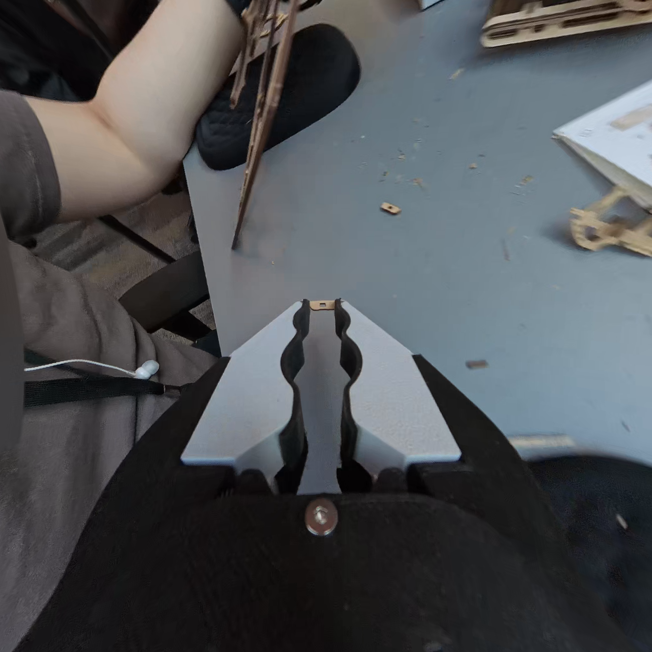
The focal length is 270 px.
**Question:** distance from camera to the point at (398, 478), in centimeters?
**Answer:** 5.9 cm

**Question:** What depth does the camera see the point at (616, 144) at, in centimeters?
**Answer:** 16.0 cm

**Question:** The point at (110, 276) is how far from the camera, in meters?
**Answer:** 1.554 m

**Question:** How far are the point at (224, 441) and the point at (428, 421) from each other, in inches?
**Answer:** 2.1 in

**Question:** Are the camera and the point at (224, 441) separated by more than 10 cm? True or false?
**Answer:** False

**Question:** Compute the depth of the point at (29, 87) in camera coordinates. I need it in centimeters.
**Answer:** 73.8 cm

